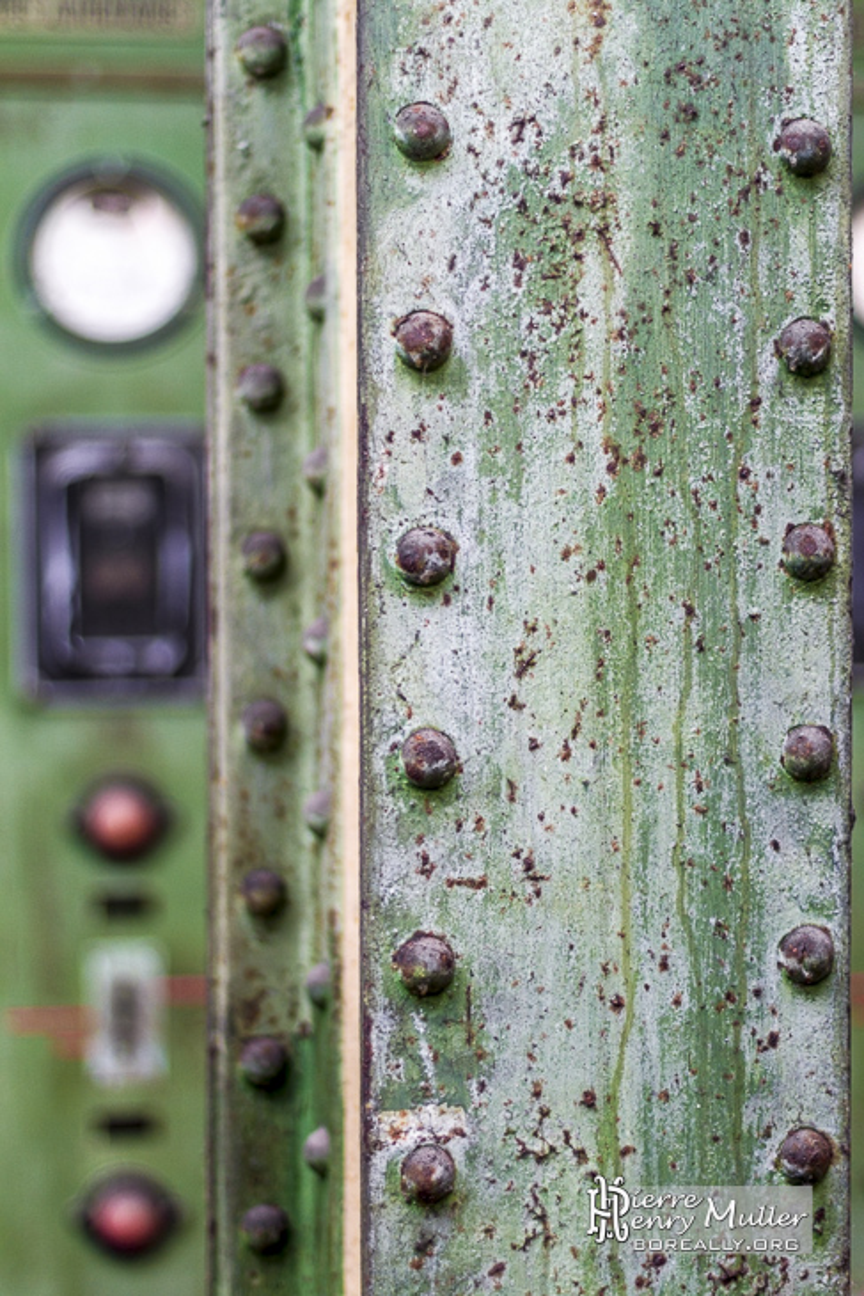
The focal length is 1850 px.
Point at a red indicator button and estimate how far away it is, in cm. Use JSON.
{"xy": [128, 1215], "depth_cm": 107.1}
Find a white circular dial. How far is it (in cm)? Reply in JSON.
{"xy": [112, 260], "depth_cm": 108.1}
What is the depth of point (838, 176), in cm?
61.5
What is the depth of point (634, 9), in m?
0.613
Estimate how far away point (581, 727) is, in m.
0.612
